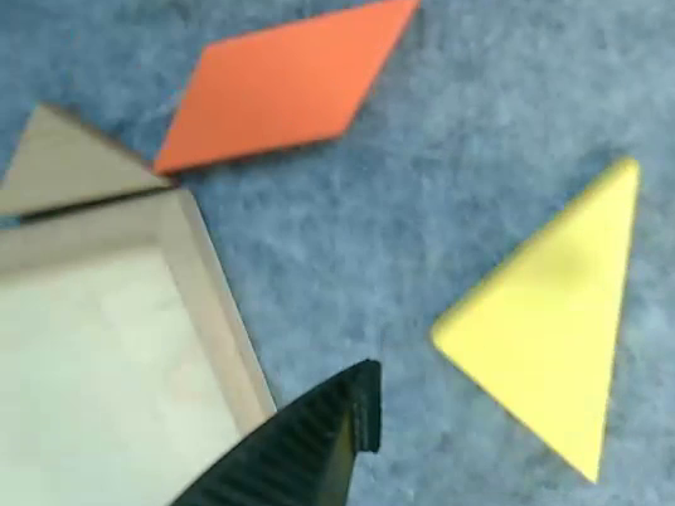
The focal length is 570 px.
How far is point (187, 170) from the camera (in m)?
0.147
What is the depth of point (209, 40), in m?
0.134
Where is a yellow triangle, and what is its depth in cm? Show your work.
Location: (554, 309)
Edge pixels: (462, 299), (619, 321)
Size in pixels = √((619 - 462)² + (321 - 299)²) = 159 px
True size ≈ 4.1 cm
Distance from the camera = focal length · true size / size in pixels = 570 · 4.1 / 159 = 14.7 cm
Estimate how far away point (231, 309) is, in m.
0.156
